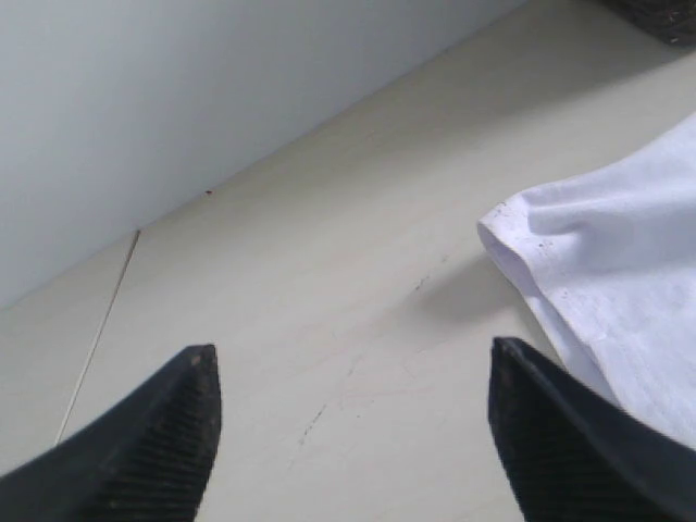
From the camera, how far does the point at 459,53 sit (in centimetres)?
61.1

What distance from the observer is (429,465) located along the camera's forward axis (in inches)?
10.91

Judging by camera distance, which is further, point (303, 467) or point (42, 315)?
point (42, 315)

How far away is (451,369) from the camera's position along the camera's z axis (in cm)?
31.2

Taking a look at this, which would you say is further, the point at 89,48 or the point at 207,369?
the point at 89,48

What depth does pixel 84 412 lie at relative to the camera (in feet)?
1.589

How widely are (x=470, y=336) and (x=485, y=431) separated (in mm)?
61

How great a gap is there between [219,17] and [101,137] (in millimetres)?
206

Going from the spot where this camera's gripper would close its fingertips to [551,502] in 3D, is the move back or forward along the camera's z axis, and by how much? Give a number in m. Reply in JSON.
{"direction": "back", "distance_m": 0.031}

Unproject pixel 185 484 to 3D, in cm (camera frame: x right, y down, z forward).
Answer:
(-2.9, 4.5, 9.8)

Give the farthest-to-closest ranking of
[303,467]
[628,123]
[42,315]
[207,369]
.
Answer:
1. [42,315]
2. [628,123]
3. [303,467]
4. [207,369]

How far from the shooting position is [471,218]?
39.8 cm

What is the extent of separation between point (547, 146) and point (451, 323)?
0.557ft

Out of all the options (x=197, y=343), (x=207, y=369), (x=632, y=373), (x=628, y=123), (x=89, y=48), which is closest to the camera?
(x=207, y=369)

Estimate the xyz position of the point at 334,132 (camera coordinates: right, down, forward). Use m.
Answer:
(-0.014, -0.126, 0.640)

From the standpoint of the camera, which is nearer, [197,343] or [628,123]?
[628,123]

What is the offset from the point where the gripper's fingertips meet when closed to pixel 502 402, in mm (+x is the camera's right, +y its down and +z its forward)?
(30, 2, -10)

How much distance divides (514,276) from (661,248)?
8.0 cm

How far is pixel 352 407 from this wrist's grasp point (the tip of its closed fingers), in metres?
0.222

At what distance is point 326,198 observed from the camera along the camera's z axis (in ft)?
1.751

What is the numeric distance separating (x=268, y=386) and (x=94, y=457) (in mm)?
319

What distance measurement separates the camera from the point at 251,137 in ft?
2.199

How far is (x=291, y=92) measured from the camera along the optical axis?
64.0 centimetres

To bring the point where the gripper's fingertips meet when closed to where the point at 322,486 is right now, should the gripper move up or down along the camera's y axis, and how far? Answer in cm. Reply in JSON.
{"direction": "down", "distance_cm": 10.8}

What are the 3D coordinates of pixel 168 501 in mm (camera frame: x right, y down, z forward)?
(-30, 44, 91)

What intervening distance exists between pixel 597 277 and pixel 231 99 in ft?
1.542

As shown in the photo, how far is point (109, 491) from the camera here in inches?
2.73
